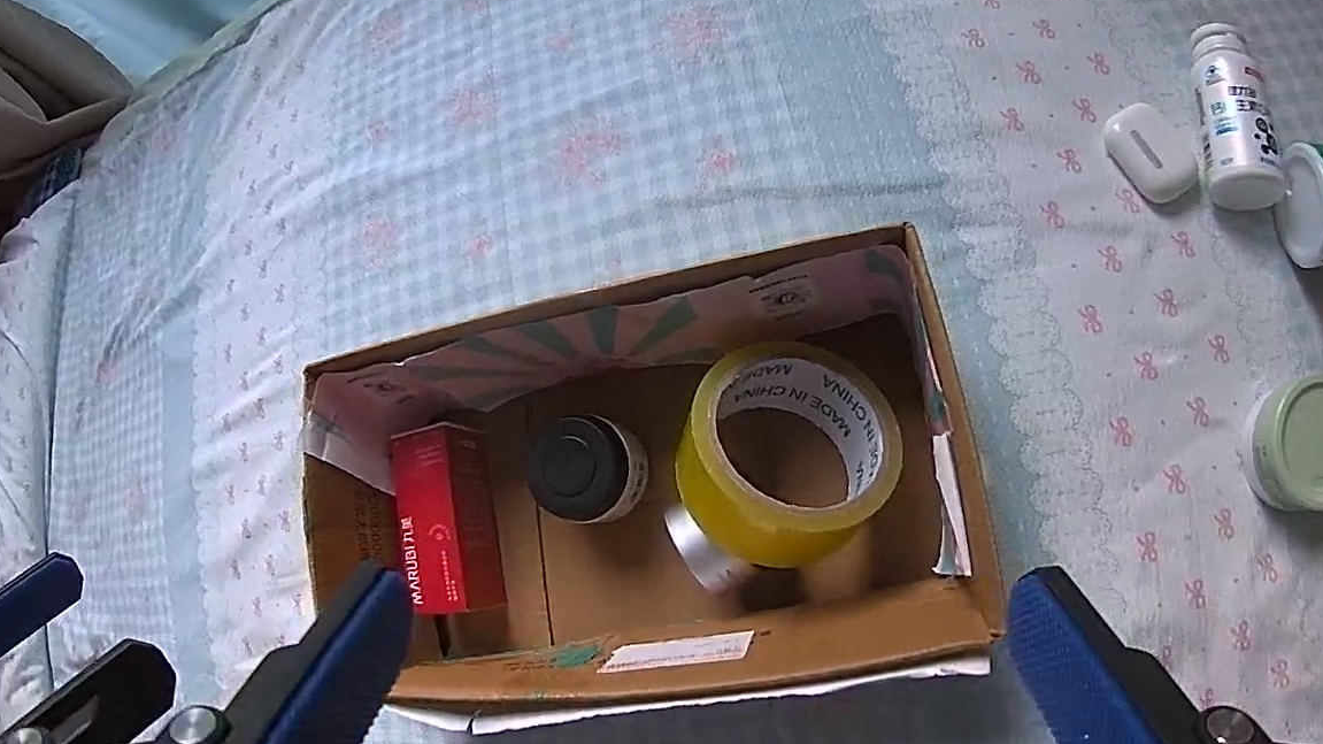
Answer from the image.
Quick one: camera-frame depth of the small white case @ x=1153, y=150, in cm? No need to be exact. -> 31 centimetres
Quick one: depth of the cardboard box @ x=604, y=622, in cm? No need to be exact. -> 36 centimetres
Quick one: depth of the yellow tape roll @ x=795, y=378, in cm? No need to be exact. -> 33 centimetres
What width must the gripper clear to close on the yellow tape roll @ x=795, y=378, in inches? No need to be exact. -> 3 inches
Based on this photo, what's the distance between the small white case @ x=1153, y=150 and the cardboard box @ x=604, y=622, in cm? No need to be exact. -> 39 centimetres
